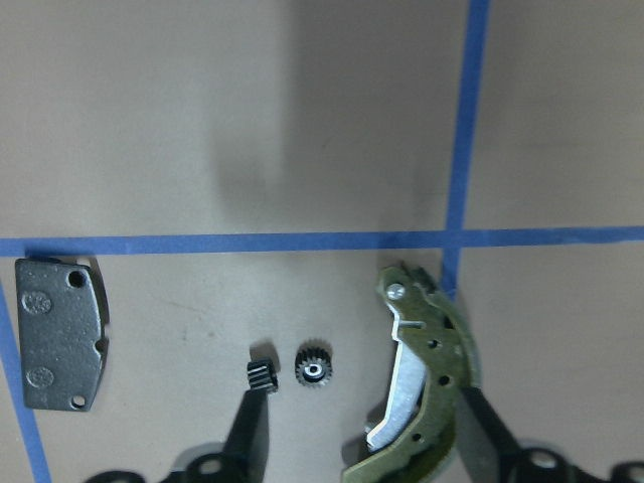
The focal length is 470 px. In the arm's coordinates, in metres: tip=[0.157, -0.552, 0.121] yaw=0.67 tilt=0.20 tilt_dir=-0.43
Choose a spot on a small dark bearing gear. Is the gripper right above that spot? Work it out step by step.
Small dark bearing gear: at (314, 371)
Where the gripper would land: (331, 297)
Offset right in the image ≈ -0.011 m
Offset up in the image ≈ -0.044 m
Image right, in the arm's axes = (cos(yaw), sin(yaw)) = (cos(0.67), sin(0.67)) = (0.784, 0.621)
Image up, in the arm's axes = (-sin(yaw), cos(yaw)) = (-0.621, 0.784)
Move = offset right * image right + offset up * image up = -0.011 * (0.784, 0.621) + (-0.044) * (-0.621, 0.784) = (0.019, -0.041) m
Target = tip + move = (0.157, -0.552) + (0.019, -0.041) = (0.176, -0.593) m
Distance to move = sqrt(0.019^2 + (-0.041)^2) = 0.045 m
Lined up (within 0.02 m)? 0.045 >= 0.02, so no
